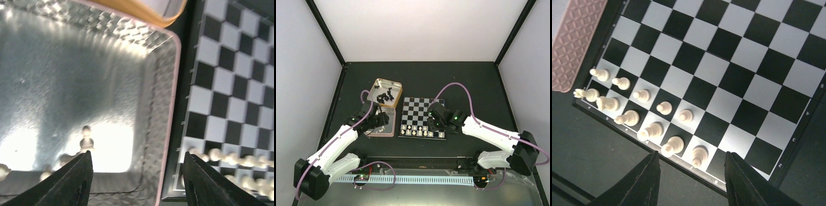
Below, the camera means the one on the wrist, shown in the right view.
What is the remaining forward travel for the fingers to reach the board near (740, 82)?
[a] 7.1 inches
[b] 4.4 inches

b

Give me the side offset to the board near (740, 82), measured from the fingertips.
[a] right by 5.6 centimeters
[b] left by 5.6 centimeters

a

